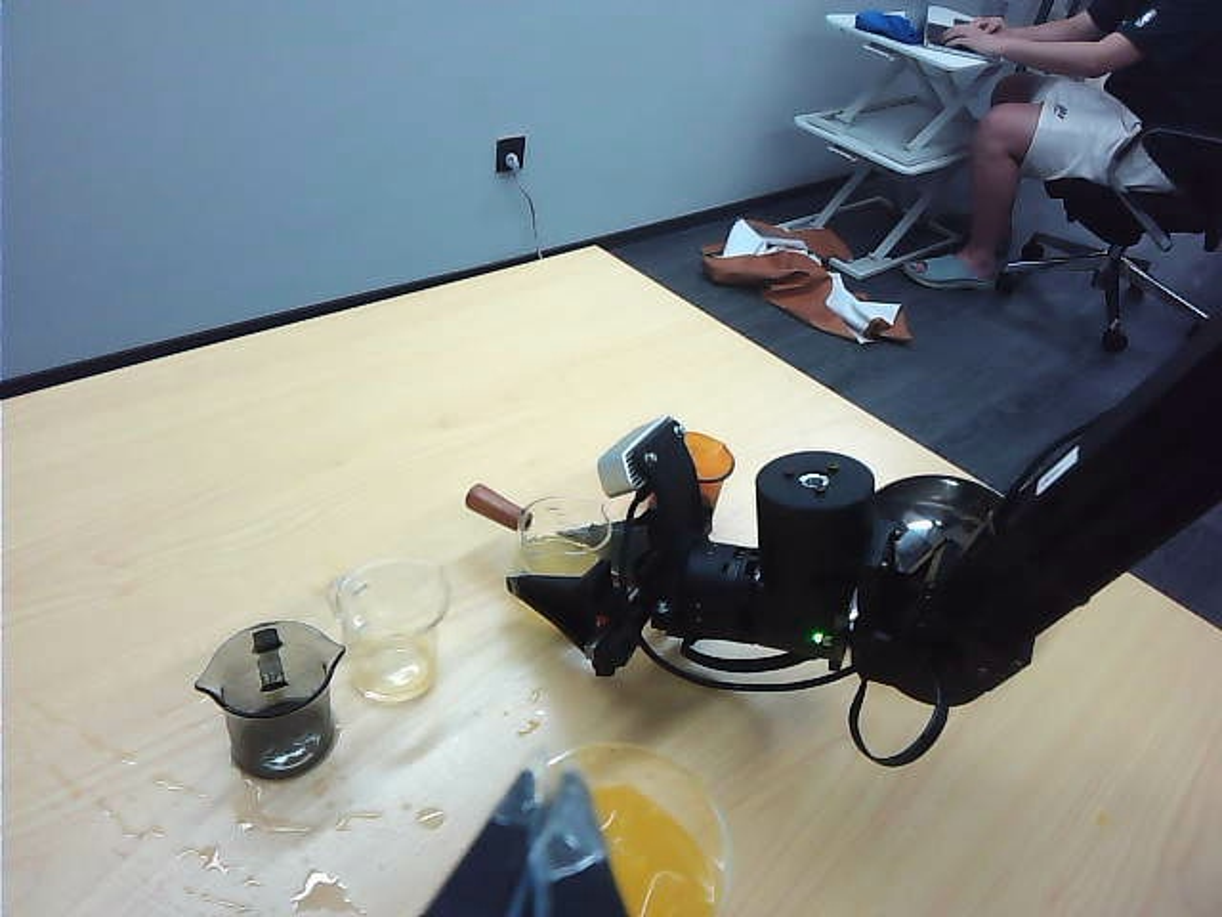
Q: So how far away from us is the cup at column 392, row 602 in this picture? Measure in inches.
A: approximately 21.8 in
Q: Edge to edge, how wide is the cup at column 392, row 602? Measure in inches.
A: approximately 2.2 in
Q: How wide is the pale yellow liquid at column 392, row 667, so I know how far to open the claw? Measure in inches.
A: approximately 1.9 in
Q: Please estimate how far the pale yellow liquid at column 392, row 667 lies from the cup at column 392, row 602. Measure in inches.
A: approximately 2.0 in
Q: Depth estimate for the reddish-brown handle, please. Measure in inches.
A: approximately 23.2 in
